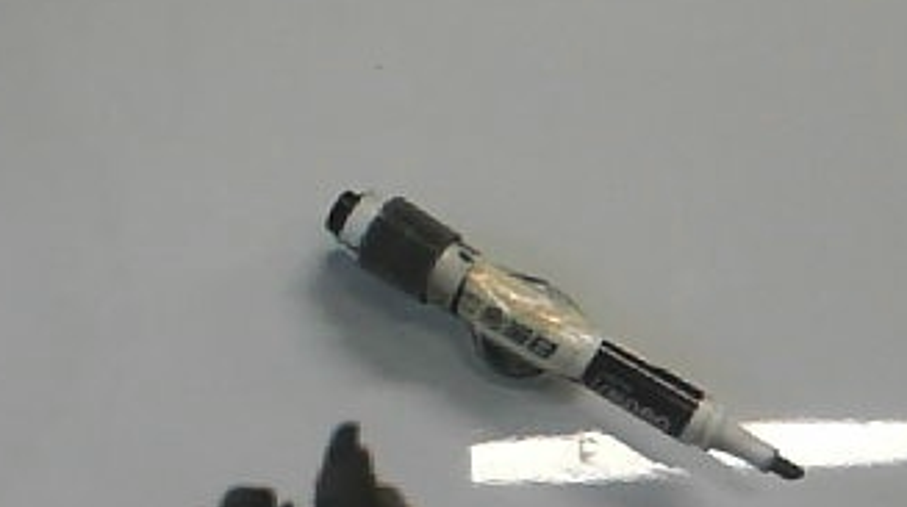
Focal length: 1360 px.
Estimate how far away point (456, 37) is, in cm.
40.2
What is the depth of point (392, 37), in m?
0.40
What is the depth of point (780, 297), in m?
0.38
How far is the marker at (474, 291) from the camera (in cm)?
35.7
